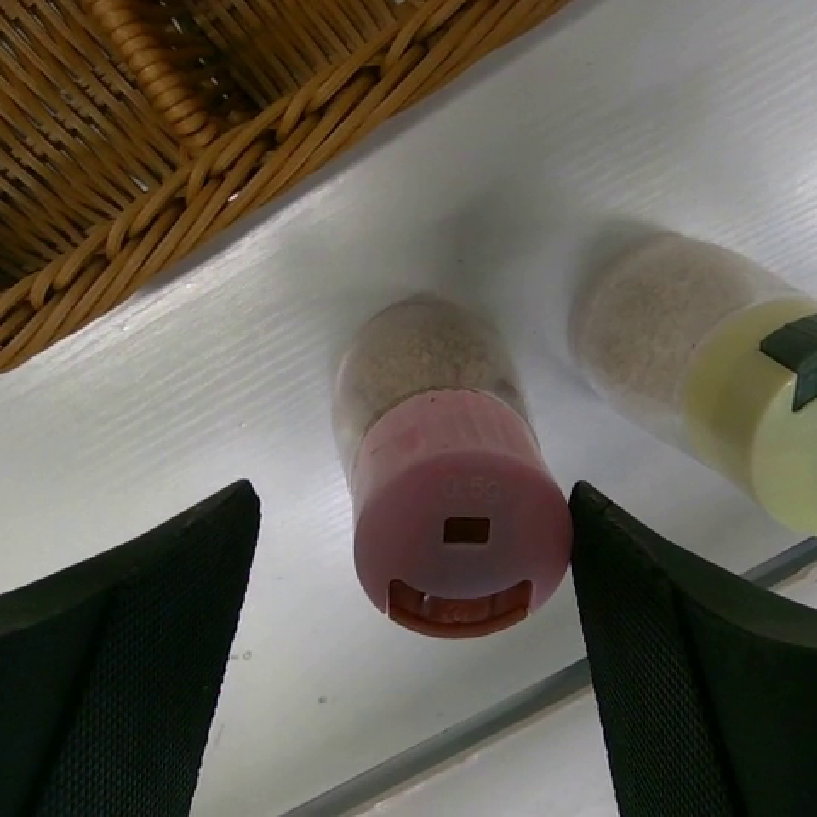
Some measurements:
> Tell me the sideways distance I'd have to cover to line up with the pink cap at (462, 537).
Right: 12 millimeters.
